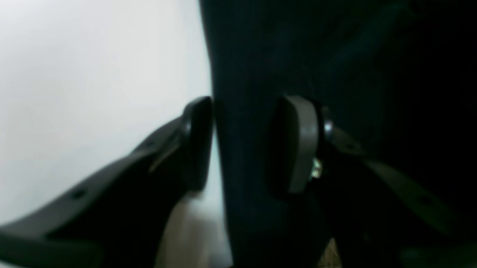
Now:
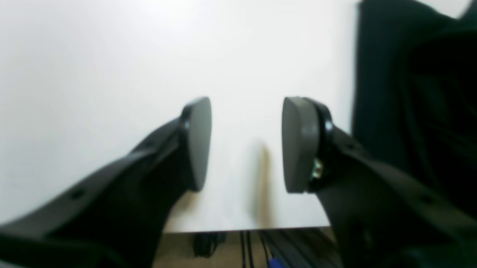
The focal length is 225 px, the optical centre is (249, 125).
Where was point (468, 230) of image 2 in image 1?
on the gripper
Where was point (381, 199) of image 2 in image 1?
on the gripper
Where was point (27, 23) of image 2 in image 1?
out of view
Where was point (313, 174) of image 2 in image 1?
on the gripper
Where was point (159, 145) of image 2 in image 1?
on the gripper
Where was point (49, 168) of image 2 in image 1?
out of view
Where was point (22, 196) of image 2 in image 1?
out of view
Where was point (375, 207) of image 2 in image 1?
on the gripper
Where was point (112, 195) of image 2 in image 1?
on the gripper
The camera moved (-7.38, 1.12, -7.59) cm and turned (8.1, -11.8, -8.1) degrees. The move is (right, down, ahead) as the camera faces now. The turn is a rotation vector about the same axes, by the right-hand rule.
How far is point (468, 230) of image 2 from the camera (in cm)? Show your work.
Match in image 1: it moves with the camera, so can't triangulate
Estimated depth ≈ 4.7 cm
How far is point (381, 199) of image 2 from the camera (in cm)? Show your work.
Match in image 1: it moves with the camera, so can't triangulate
Estimated depth ≈ 6.4 cm
